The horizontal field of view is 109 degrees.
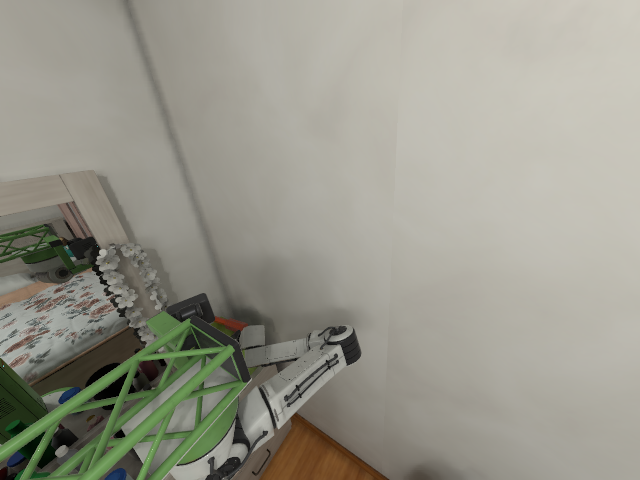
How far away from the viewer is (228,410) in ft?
1.288

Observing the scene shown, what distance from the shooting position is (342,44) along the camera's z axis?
50.7cm

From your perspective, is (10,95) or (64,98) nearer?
(10,95)

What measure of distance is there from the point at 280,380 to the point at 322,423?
115.7cm

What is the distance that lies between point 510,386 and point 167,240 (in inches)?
53.97

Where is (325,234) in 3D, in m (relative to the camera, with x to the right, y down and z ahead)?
(0.018, -0.018, 0.761)

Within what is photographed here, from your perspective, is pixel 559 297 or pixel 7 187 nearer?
pixel 559 297

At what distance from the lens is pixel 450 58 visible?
421 mm

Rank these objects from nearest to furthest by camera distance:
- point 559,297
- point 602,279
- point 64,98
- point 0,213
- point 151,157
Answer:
point 602,279 < point 559,297 < point 0,213 < point 64,98 < point 151,157

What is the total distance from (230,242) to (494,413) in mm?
1174

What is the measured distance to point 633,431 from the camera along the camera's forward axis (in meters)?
0.505

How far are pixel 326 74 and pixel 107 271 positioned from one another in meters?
0.963

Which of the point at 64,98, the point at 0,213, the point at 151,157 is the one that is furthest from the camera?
the point at 151,157

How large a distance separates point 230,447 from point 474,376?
671 mm

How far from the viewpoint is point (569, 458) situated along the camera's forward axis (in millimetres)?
613

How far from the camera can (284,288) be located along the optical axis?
102.3 cm

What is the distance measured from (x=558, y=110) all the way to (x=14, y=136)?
1.333m

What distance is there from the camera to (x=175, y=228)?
1085mm

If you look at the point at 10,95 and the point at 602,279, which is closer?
the point at 602,279

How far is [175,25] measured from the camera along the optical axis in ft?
2.447

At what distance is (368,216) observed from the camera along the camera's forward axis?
646 millimetres

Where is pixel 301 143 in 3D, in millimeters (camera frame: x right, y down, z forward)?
(-54, -284, 668)

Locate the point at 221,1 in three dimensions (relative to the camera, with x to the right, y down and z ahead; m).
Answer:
(-0.270, -0.654, 0.623)
